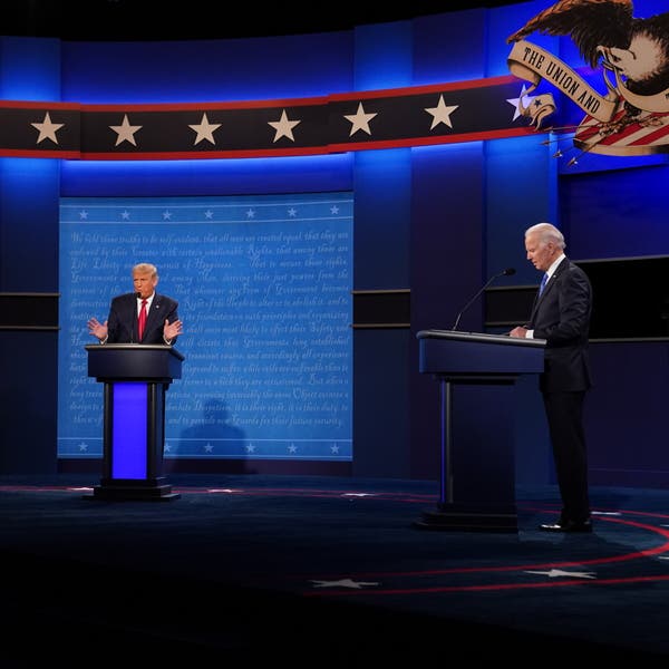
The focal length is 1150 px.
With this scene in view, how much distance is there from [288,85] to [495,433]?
5408mm

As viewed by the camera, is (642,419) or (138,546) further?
(642,419)

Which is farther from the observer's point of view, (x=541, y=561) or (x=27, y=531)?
(x=27, y=531)

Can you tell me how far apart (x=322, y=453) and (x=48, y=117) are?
3.81m

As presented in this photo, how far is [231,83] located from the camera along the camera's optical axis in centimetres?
1034

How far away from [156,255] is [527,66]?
11.9 ft

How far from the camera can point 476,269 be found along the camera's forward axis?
31.1ft

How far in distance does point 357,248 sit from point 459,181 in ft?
3.42

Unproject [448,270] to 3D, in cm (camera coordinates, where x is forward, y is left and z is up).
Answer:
(959, -95, 53)

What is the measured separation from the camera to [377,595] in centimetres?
353

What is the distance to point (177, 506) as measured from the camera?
6812 mm

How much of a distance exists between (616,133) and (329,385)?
3197 mm

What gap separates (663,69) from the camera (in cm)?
847

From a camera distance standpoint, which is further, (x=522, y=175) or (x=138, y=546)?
(x=522, y=175)

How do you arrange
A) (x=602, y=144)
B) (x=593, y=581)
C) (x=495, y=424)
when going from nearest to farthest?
(x=593, y=581) < (x=495, y=424) < (x=602, y=144)

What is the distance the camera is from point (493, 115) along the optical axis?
9383mm

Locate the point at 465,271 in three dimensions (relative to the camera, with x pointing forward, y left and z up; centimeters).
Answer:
(952, -108, 52)

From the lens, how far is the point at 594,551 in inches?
188

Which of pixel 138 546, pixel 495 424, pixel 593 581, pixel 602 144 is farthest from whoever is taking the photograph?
pixel 602 144

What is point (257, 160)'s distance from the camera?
10.3m

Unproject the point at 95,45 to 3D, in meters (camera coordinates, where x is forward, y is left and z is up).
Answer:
(10.35, 2.15, 2.60)

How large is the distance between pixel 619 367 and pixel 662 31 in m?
2.56

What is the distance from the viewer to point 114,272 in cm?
1025
